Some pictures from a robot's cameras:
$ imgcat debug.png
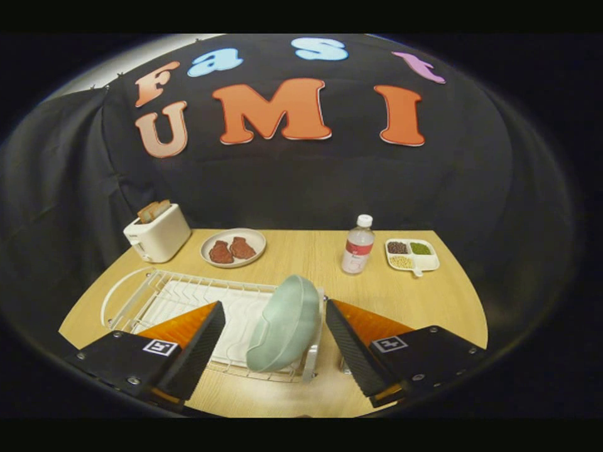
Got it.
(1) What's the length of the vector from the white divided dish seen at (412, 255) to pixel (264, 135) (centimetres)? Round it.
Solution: 62 centimetres
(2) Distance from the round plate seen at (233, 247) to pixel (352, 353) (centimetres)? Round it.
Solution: 58 centimetres
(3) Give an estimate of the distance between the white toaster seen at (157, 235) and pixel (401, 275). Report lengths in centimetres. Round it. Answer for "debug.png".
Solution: 72 centimetres
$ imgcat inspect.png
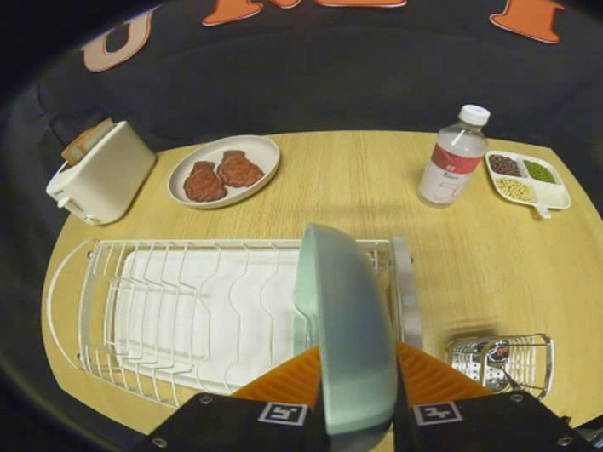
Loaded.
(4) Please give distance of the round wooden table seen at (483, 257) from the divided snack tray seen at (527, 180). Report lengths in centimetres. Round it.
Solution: 22 centimetres
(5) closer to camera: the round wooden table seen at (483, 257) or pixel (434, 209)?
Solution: the round wooden table seen at (483, 257)
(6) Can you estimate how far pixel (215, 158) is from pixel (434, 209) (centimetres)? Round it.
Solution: 39 centimetres
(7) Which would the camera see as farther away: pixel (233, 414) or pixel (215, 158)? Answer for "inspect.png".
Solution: pixel (215, 158)
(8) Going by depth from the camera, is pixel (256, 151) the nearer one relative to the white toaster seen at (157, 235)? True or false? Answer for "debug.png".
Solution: false
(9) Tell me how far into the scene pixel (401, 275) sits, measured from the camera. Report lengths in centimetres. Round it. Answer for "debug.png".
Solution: 49 centimetres
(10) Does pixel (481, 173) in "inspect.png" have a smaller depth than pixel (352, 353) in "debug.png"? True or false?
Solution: false
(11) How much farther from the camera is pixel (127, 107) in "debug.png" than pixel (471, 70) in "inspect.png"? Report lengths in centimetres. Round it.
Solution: 6 centimetres
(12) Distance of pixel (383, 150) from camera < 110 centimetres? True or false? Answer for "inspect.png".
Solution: true
